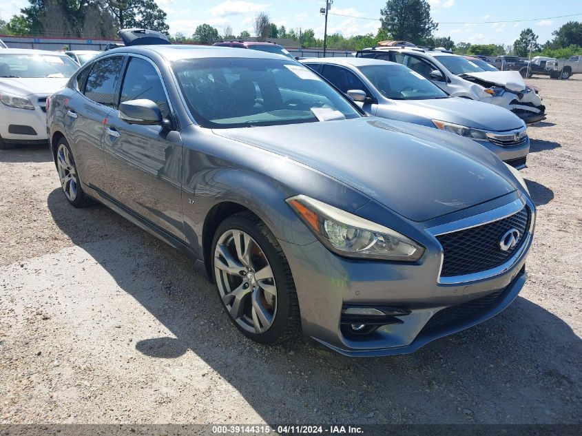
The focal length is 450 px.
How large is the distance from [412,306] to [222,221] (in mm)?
1201

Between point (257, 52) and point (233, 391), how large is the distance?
2889mm

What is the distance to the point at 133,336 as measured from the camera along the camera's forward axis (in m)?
2.80

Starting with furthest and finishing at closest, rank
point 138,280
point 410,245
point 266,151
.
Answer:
point 138,280 → point 266,151 → point 410,245

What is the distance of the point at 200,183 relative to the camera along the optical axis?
110 inches

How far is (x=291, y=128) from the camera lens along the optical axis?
3047mm

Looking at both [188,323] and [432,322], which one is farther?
[188,323]

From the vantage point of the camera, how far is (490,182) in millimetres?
2637

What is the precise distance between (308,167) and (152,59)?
5.98 feet

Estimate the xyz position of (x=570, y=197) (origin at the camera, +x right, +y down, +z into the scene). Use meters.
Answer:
(3.53, -0.26, 5.75)

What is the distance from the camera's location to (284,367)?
2561 mm

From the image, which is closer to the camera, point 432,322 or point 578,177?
point 432,322

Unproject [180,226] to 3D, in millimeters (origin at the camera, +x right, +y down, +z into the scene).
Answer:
(-748, 61, 3086)

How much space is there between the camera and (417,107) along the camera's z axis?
6.21 m

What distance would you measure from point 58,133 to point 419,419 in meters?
4.44

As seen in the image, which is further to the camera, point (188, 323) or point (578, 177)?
point (578, 177)

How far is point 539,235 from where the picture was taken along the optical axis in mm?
4469

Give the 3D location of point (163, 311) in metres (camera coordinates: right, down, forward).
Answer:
(-0.86, 0.64, 3.09)

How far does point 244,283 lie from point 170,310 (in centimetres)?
74

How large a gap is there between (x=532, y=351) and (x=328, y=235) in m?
1.58

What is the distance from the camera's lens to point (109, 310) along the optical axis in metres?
3.07

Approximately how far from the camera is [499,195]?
2.56 meters

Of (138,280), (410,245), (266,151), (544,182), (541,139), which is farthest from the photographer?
(541,139)
